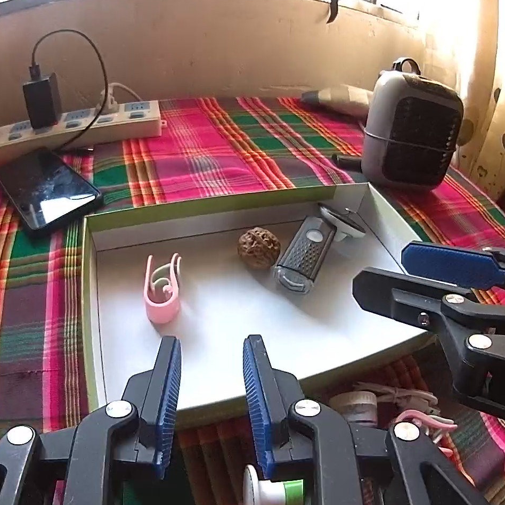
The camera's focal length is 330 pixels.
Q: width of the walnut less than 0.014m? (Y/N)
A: N
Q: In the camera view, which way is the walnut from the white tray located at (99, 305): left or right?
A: right
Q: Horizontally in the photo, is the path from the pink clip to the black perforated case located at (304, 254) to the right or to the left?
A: right
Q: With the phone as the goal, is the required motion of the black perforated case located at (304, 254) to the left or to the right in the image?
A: left
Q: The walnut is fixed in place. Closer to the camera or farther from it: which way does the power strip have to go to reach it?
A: closer
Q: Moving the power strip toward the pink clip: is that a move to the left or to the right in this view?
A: right
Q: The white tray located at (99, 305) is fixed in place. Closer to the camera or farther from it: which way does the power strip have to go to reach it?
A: closer
